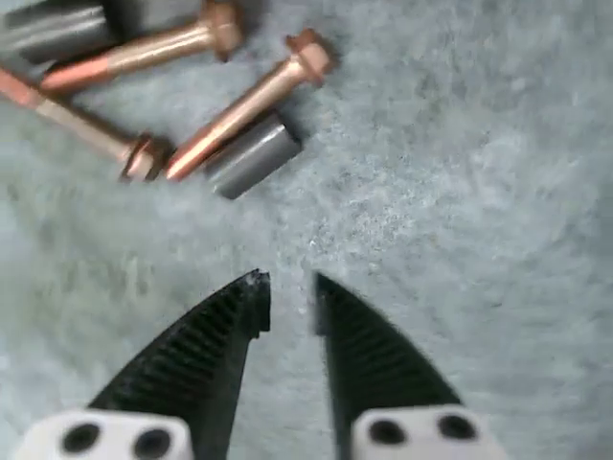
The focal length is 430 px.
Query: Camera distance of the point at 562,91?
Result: 15.2 centimeters
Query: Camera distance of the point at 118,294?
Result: 19.9 centimeters
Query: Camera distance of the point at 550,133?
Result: 15.8 centimeters
